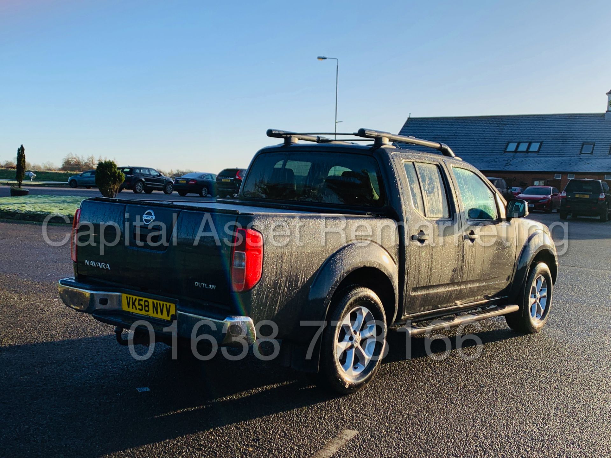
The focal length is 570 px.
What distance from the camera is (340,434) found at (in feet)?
11.6

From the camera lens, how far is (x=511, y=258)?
5969 millimetres

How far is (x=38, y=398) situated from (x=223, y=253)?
168cm

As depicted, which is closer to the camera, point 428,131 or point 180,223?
point 180,223

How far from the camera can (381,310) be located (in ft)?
14.6

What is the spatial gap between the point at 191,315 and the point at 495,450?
6.70ft

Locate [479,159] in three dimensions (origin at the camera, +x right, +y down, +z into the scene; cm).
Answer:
(1613, -644, 5256)

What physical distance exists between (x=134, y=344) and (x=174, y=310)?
0.78 m

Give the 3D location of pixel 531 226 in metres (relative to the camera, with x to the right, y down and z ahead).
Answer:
(2.55, -0.03, 6.41)

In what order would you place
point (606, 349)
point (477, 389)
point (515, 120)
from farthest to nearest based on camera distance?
point (515, 120), point (606, 349), point (477, 389)

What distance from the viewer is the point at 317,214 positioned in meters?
3.99

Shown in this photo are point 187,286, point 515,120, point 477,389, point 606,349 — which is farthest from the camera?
point 515,120

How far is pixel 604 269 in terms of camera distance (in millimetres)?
11227

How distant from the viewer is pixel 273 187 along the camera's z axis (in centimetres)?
542

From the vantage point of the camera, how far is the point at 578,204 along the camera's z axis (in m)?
26.2

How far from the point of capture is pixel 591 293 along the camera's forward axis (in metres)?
8.63

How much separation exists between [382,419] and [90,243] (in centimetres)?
253

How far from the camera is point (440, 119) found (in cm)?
5928

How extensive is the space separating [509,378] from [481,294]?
3.55ft

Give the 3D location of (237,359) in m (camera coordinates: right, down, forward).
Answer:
(-0.60, 1.15, 4.98)

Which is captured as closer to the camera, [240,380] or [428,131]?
[240,380]

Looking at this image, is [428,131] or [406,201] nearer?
[406,201]

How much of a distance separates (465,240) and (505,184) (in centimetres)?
2904
